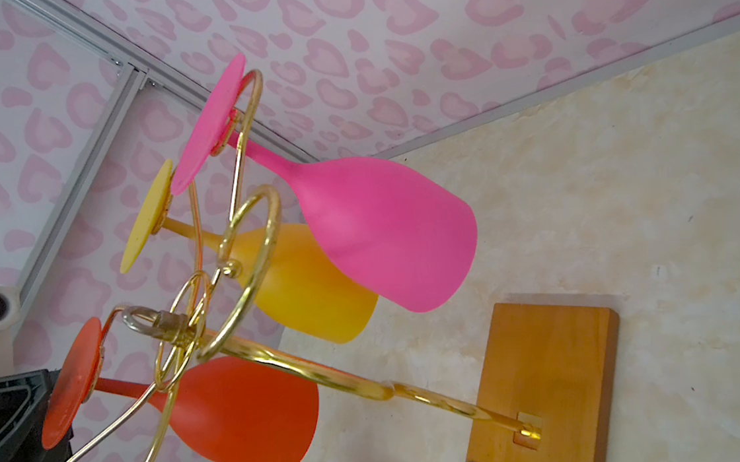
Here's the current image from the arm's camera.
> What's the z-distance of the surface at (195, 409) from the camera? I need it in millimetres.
302 mm
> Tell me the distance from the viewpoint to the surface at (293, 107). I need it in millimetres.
814 mm
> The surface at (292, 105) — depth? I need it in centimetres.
80.8 cm
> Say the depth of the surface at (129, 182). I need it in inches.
31.1 in
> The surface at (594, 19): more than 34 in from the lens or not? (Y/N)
N
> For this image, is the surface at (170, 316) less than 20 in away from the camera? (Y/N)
Y
